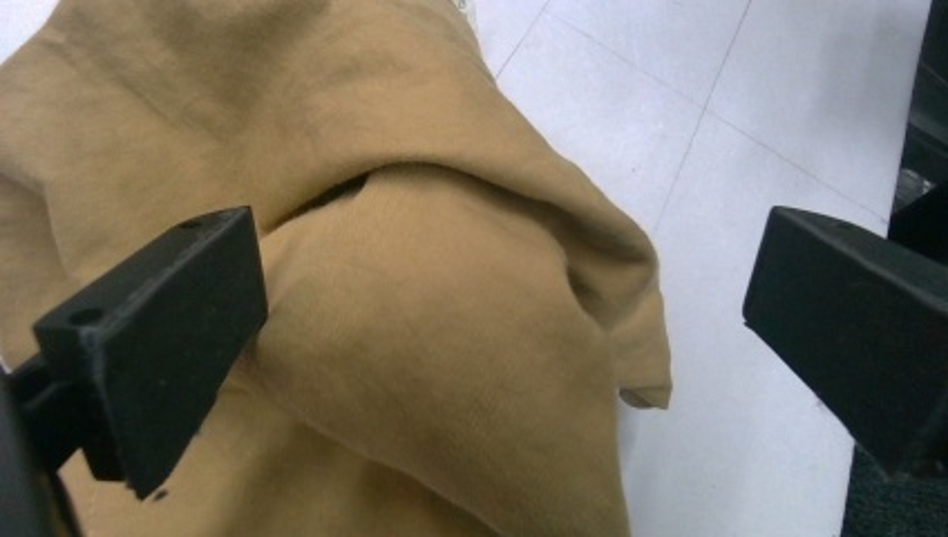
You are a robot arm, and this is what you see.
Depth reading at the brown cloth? 79 millimeters
